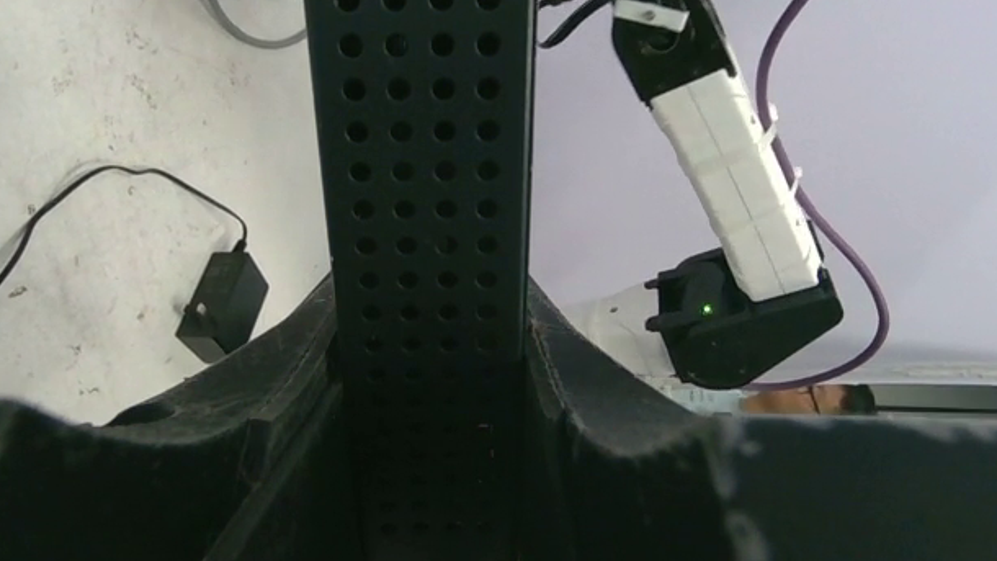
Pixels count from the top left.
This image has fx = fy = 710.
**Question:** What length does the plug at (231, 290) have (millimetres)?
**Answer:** 80mm

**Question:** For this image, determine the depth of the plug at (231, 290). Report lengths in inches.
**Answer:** 20.2in

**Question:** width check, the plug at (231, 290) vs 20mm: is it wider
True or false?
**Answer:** true

